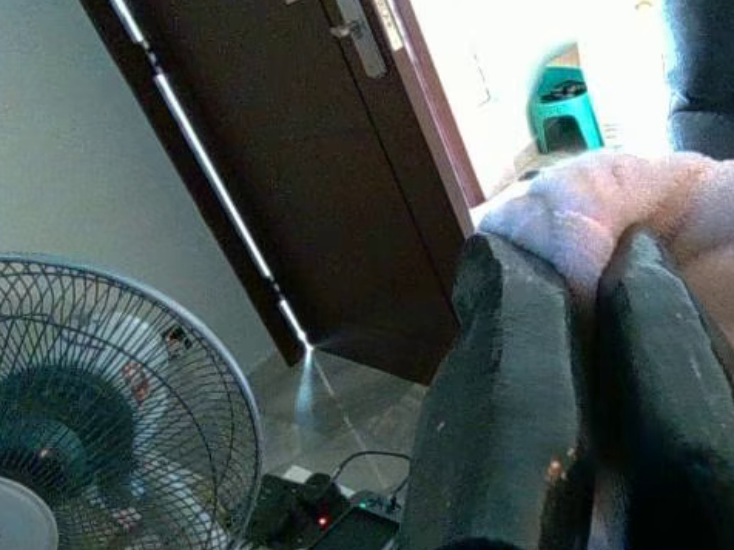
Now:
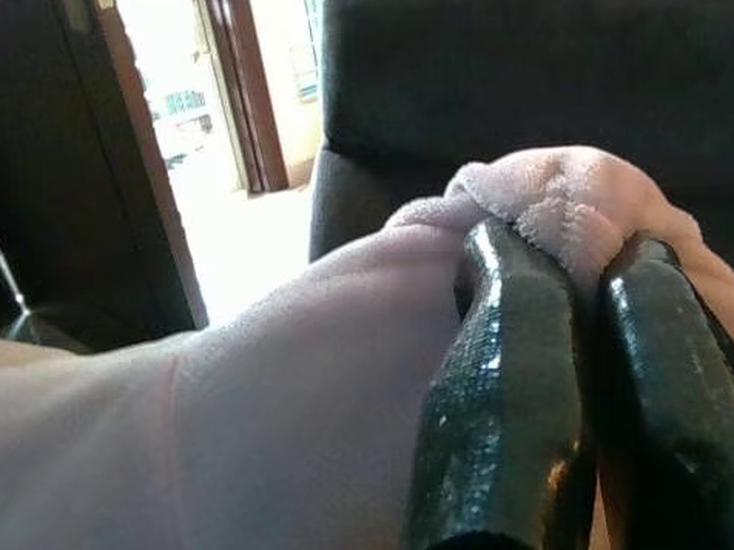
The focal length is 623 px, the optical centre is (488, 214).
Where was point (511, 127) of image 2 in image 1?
out of view
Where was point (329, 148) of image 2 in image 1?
[687, 109]
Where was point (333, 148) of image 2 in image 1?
[693, 107]
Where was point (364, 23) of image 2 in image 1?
out of view
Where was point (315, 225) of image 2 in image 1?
hidden
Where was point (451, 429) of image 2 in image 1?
on the gripper
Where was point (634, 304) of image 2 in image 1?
on the gripper
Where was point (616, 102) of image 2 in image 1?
out of view
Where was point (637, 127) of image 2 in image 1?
out of view
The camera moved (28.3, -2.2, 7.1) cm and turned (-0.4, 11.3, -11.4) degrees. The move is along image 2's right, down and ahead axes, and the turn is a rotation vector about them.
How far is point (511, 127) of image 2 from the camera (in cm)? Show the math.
Same point in image 1: out of view, so can't triangulate
Depth by eye ≈ 53.6 cm
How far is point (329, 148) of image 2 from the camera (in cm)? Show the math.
Same point in image 1: (687, 109)
Lens distortion: small
Without the rotation = (687, 109) rotated by (0.4, -11.3, 11.4) degrees = (575, 137)
Disparity in x = 575 - 329 = 246 px
Pixels from centre = 575 - 488 = 87 px
Depth = (focal length · move right - pixels from centre · move ahead) / disparity = (623 · 28.3 - 87 · 7.1) / 246 = (17630.9 - 617.7) / 246 = 17013.2 / 246 = 69.2 cm
